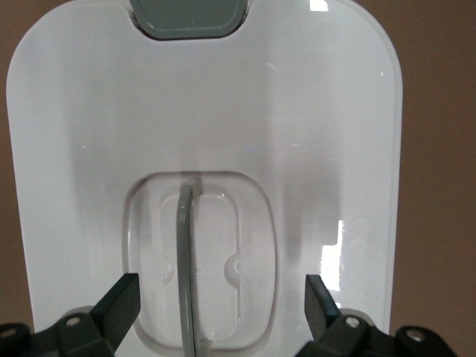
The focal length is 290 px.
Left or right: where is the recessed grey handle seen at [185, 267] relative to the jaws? left
